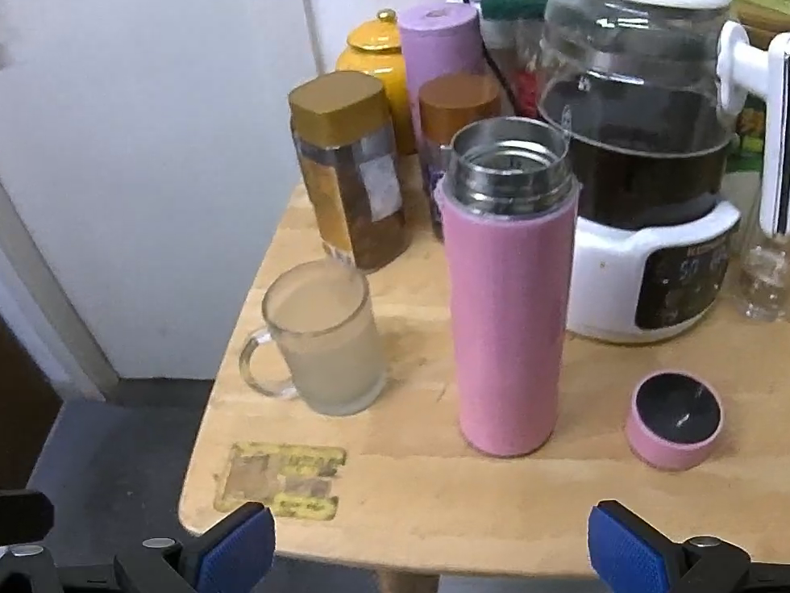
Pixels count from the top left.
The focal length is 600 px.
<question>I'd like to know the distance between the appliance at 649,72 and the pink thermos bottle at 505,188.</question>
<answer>136 millimeters</answer>
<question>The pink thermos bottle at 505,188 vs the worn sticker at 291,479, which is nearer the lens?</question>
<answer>The pink thermos bottle</answer>
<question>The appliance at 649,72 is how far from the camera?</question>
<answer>287 millimeters</answer>
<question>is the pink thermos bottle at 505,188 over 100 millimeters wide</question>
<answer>No</answer>
